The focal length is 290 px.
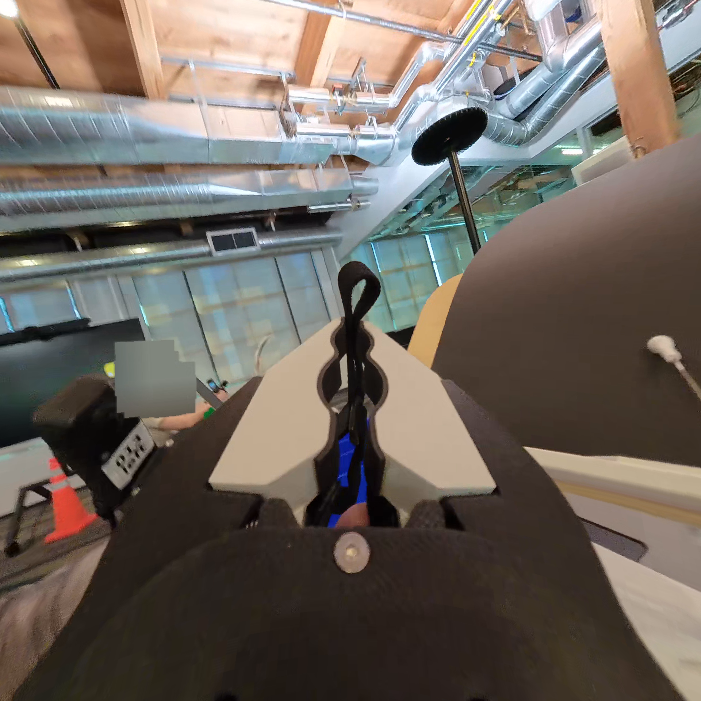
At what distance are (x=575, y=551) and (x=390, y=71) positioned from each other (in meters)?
4.121

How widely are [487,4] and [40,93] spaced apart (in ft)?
10.118

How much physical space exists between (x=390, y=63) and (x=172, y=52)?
6.365 feet

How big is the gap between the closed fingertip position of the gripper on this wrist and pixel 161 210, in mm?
3623

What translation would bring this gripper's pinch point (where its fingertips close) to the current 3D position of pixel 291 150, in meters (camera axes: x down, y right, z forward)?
(-1.866, -0.555, 2.614)

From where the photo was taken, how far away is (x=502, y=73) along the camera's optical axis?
3308mm

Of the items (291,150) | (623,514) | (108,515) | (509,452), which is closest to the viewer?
(509,452)

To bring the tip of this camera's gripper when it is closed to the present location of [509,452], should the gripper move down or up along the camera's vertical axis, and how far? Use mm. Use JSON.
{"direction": "down", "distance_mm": 40}

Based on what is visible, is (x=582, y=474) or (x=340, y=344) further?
(x=582, y=474)

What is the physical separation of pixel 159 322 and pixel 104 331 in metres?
1.509

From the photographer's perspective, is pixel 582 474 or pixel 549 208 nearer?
pixel 582 474

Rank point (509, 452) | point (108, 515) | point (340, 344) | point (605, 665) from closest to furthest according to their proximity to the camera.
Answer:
point (605, 665)
point (509, 452)
point (340, 344)
point (108, 515)

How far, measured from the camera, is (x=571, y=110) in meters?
2.981

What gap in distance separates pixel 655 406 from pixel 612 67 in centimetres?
272.7

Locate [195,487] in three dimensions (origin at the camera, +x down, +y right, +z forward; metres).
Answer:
(0.030, -0.033, 0.063)

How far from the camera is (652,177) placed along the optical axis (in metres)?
0.274

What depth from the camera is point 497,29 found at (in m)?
2.574

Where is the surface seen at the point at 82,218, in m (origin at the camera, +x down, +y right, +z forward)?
(-1.202, -2.435, 2.671)

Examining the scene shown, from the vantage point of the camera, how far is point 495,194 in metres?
4.750

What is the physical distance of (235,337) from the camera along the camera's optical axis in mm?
4984

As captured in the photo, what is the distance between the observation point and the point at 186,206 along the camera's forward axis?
9.820 ft

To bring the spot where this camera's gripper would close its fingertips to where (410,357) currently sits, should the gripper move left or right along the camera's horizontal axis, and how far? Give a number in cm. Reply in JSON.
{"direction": "right", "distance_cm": 2.1}

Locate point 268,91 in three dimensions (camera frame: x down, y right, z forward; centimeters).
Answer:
(-247.3, -78.6, 280.7)

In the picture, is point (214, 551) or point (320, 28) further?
point (320, 28)

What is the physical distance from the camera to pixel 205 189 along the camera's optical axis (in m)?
2.928

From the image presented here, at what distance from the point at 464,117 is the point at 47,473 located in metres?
5.665

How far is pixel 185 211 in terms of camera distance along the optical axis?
306.0 cm
